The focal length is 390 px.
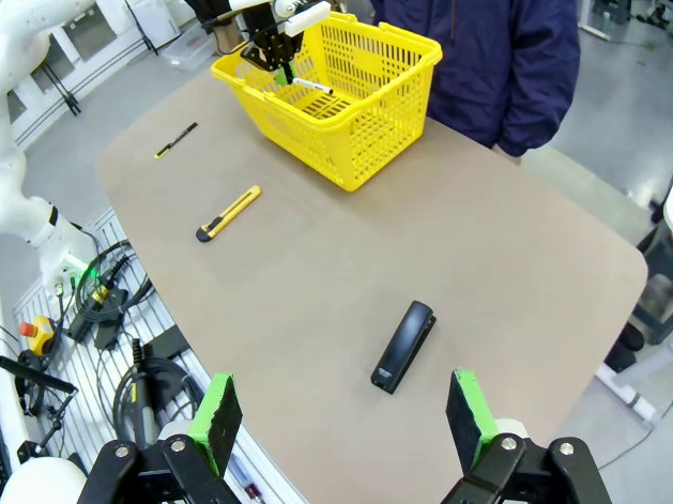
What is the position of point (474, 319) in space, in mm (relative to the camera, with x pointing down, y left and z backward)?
(91, -187, -499)

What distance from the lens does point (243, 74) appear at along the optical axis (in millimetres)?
688

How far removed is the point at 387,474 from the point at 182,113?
0.936 metres

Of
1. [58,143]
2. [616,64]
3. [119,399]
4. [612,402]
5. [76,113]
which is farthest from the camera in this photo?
[76,113]

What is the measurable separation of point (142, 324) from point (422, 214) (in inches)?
24.97

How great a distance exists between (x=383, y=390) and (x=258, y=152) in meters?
0.530

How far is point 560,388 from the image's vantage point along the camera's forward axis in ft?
1.388

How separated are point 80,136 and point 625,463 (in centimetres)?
426.3

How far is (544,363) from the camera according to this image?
1.463ft

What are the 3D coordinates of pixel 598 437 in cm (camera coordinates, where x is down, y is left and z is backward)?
(66.6, -95.2, -106.5)

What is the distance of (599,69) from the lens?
2.075m

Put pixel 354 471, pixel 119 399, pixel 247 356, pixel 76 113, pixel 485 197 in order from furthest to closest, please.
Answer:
pixel 76 113 → pixel 119 399 → pixel 485 197 → pixel 247 356 → pixel 354 471

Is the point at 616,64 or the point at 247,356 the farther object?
the point at 616,64

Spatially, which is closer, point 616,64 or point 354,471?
point 354,471

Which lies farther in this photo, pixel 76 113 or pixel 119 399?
pixel 76 113

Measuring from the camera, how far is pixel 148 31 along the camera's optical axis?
10.600 ft

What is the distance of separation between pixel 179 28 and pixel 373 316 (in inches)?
168.76

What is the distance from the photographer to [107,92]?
3.210 meters

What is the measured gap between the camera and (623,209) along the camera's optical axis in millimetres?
1521

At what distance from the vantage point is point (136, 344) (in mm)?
718

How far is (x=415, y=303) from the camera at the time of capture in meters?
0.474

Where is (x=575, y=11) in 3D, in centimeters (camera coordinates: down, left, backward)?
(-44.7, -43.8, -51.9)

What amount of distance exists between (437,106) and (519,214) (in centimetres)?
36.1
